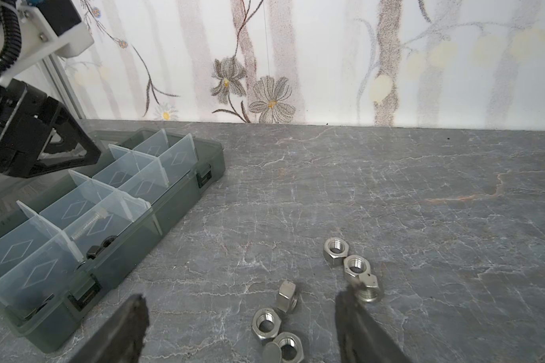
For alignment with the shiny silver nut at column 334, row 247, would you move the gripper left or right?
Going by the photo, right.
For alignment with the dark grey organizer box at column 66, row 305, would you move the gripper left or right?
Going by the photo, left.
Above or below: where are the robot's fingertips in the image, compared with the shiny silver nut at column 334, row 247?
In the image, the robot's fingertips are below the shiny silver nut at column 334, row 247.
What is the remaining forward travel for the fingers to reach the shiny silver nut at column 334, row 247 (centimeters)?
Close to 16.0 cm.
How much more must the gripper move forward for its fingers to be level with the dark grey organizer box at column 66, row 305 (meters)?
About 0.104 m, forward only.
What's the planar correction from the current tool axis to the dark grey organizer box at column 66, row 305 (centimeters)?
Shift 15.8 cm to the left and 13.9 cm down.
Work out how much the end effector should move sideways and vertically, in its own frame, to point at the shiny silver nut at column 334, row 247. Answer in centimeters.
To center the shiny silver nut at column 334, row 247 on the tool axis, the gripper moves 10.8 cm to the right and 12.3 cm down.
